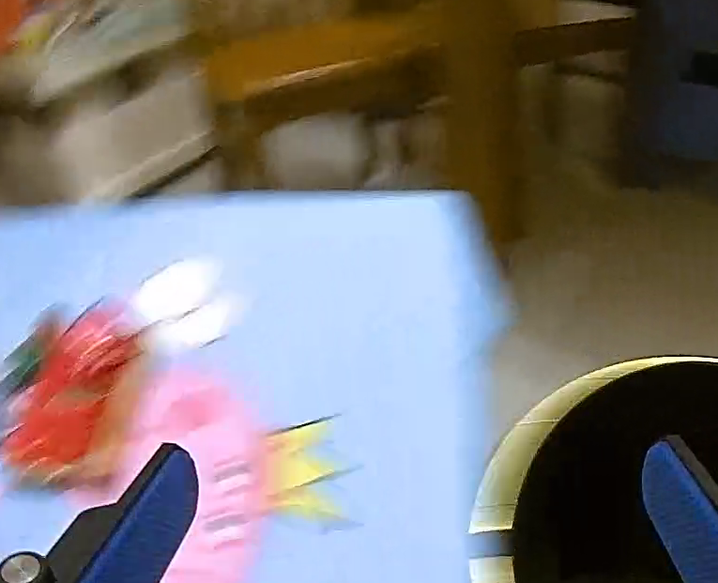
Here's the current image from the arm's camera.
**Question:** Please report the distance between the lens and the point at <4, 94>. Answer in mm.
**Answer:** around 1747 mm

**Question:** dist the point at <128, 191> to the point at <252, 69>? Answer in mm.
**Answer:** around 745 mm

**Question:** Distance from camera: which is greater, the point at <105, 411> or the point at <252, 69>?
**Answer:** the point at <252, 69>

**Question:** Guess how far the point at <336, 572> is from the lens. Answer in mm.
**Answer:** around 211 mm

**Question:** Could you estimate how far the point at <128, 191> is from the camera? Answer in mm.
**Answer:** around 1468 mm

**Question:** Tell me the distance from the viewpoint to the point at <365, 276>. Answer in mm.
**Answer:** around 362 mm

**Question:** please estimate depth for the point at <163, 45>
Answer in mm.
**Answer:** around 1383 mm

